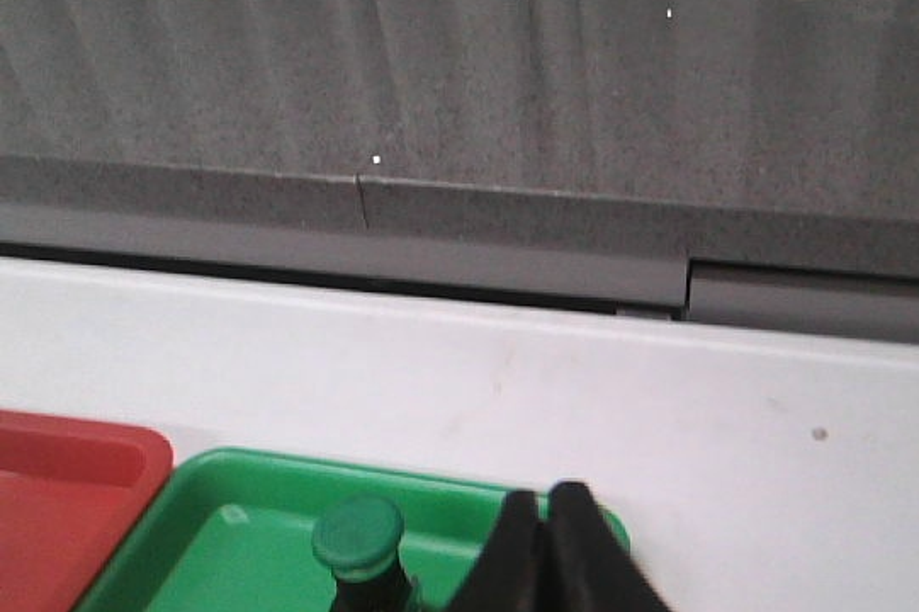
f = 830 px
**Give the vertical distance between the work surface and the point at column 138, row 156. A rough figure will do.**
10 cm

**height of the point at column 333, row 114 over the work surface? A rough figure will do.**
10 cm

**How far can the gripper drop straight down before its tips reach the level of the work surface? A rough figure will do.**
27 cm

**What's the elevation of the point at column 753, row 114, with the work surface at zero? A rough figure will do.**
10 cm

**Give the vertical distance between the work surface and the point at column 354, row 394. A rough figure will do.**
0 cm

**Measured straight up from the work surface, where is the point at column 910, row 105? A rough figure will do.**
10 cm

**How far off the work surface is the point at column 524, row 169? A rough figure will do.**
10 cm

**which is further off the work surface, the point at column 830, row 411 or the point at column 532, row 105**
the point at column 532, row 105

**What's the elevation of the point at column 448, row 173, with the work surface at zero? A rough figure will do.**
10 cm

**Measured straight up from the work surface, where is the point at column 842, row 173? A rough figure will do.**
10 cm

